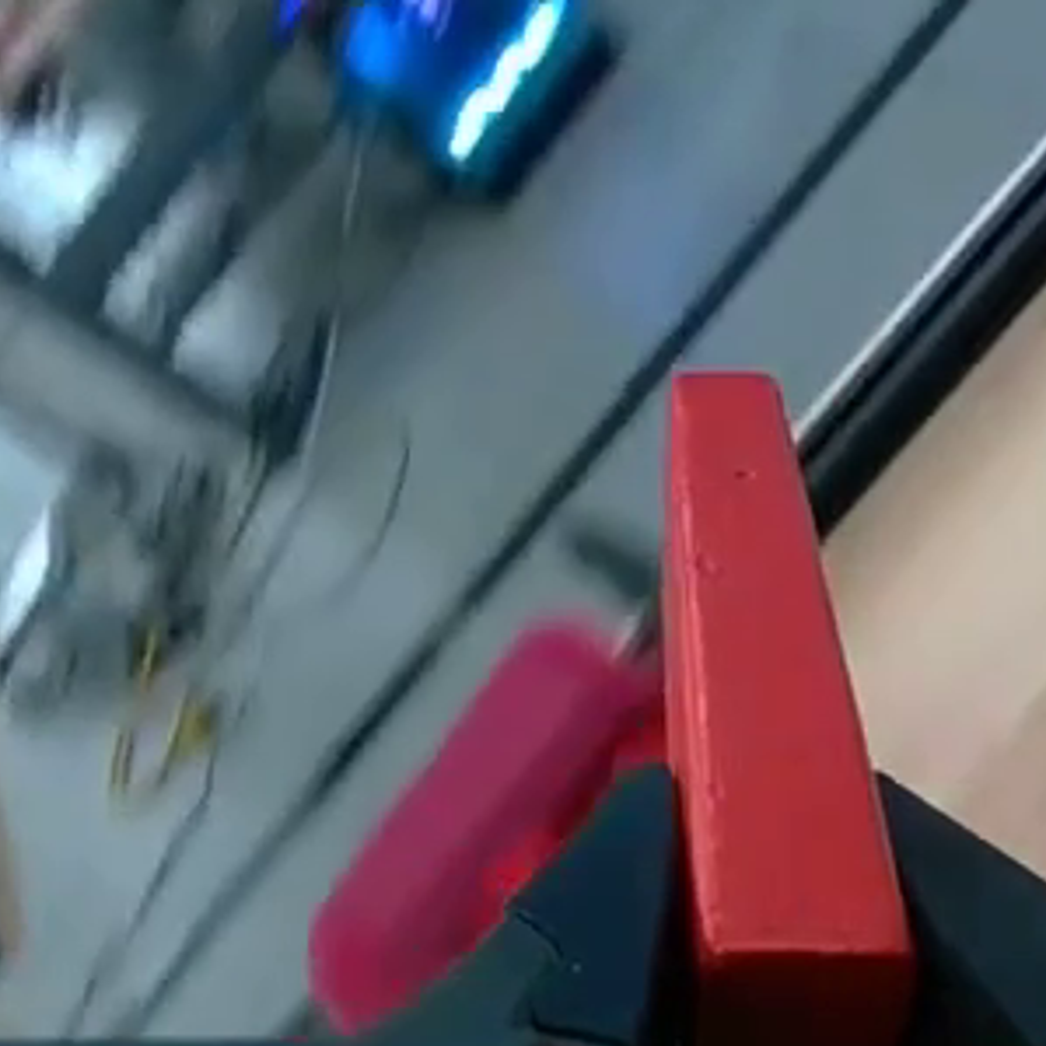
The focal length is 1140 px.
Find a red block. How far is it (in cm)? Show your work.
Position in the image: (757, 701)
Opposite edges: (678, 780), (870, 771)
Size in pixels = √((870 − 678)² + (780 − 771)²) = 192 px
Real size ≈ 1.5 cm
Depth = focal length × real size / size in pixels = 1140 × 1.5 / 192 = 8.9 cm
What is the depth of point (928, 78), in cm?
190.9
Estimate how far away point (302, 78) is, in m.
2.594
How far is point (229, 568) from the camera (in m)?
2.587
